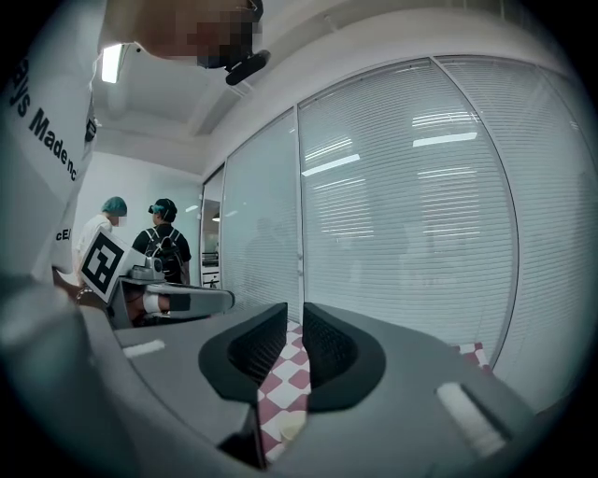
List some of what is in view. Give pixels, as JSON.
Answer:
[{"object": "cup", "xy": [291, 426]}]

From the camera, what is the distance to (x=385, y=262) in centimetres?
55.2

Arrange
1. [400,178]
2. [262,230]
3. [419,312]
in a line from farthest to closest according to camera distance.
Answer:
[262,230]
[400,178]
[419,312]

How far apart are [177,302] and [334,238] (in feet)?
2.23

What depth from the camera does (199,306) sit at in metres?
0.12

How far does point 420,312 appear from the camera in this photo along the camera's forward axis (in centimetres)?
43.5

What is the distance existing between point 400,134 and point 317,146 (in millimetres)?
476

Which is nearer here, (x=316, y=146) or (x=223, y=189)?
(x=316, y=146)

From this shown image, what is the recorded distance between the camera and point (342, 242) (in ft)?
2.23

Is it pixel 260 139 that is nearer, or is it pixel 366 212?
pixel 366 212

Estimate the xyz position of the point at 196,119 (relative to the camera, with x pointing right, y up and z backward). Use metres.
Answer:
(-1.646, 1.956, -1.651)

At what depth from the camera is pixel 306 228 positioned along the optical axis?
80.7 centimetres

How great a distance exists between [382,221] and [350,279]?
0.31m

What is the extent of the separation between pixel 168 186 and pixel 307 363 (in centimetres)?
264.8

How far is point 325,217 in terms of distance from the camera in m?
0.74

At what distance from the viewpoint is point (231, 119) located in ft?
5.34

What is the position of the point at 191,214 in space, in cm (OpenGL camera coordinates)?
(-165.4, 35.2, -193.2)

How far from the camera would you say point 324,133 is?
0.76 metres
